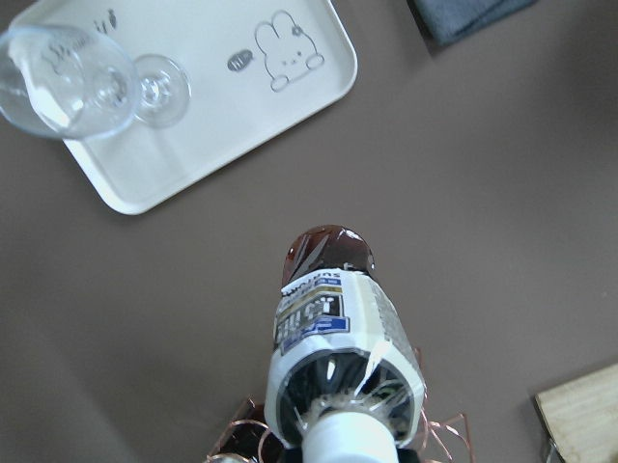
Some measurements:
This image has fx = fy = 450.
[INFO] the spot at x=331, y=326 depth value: 183 millimetres.
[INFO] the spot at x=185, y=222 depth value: 499 millimetres.
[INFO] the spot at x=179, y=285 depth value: 521 millimetres.
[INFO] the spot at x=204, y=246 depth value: 506 millimetres.
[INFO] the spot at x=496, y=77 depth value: 443 millimetres.
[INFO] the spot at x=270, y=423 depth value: 181 millimetres.
